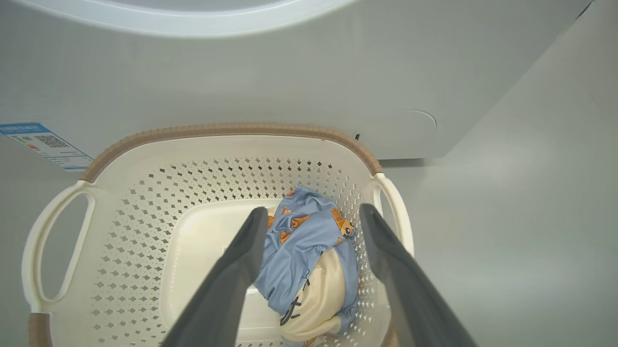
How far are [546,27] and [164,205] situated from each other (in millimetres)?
430

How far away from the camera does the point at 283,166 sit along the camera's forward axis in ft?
0.948

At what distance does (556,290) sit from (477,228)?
0.162 metres

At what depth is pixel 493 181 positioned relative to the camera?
45.0 cm

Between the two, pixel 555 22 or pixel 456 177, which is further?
pixel 456 177

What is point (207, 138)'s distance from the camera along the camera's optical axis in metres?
0.258

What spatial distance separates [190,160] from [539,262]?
1.884ft

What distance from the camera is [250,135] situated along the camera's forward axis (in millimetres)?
252

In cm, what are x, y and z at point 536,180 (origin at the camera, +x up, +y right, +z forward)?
(0.6, 46.6, 46.5)

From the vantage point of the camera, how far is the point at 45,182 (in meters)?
0.345

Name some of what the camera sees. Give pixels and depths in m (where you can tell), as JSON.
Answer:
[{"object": "washing machine", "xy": [241, 72], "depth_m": 0.224}, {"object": "basket", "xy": [145, 217]}, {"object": "blue-and-white sticker", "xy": [46, 145], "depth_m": 0.284}, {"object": "clothes", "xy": [304, 246]}]

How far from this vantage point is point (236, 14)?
0.573 ft

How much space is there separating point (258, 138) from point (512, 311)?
0.452m

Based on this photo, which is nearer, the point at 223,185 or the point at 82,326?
the point at 82,326

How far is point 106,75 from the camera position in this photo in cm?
21.1

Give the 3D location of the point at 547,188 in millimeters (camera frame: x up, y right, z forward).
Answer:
(-10, 486, 460)

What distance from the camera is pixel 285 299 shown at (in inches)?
9.53

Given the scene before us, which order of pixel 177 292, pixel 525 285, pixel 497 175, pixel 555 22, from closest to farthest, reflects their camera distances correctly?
pixel 555 22, pixel 177 292, pixel 525 285, pixel 497 175
